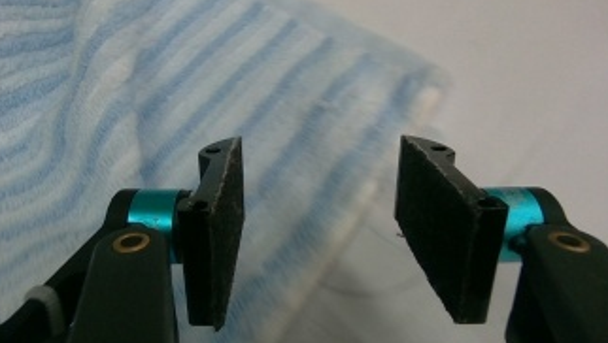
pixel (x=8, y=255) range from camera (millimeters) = 111
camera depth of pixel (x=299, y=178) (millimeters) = 135
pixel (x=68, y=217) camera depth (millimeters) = 118
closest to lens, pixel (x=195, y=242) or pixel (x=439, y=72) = pixel (x=195, y=242)
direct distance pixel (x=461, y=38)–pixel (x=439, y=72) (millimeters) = 21
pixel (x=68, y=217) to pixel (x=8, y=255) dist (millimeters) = 18
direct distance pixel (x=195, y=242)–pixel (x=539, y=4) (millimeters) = 173
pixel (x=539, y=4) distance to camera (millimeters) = 172
